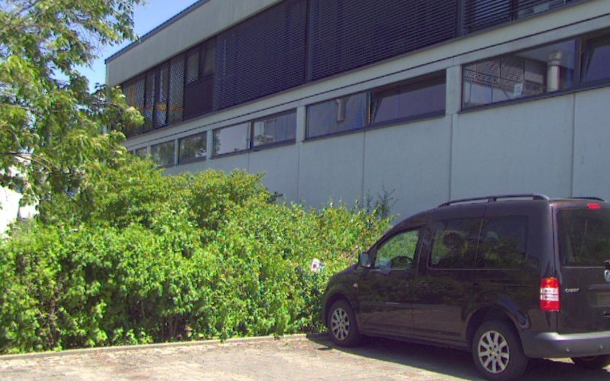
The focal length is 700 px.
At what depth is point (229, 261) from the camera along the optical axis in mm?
10000

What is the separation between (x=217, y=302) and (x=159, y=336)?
2.98 feet

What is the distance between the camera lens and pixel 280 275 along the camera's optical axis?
33.7ft

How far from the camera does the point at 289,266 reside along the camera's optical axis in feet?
34.5

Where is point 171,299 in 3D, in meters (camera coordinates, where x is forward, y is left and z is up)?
(8.91, 1.72, -1.34)

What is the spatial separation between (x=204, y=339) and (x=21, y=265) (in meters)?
2.41

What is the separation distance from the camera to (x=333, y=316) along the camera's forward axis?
30.8 ft

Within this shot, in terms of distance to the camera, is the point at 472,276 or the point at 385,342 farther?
the point at 385,342

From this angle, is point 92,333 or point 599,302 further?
point 92,333

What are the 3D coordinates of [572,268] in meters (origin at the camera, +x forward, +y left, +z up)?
(6.72, -2.58, -0.73)

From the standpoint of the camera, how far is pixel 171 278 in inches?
351

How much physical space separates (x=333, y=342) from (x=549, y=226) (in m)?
3.47

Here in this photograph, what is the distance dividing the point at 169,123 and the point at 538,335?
21683mm

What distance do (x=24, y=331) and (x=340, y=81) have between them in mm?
11172

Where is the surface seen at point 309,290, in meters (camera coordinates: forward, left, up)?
(10.37, -0.08, -1.45)

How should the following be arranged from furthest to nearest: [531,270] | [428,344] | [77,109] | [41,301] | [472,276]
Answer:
[77,109] → [428,344] → [41,301] → [472,276] → [531,270]

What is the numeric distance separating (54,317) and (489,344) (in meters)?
5.13

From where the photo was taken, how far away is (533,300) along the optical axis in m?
6.77

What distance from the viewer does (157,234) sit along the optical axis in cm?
930

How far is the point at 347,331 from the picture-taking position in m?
9.08

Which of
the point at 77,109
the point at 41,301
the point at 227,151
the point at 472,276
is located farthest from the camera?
the point at 227,151

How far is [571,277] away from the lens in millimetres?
6730
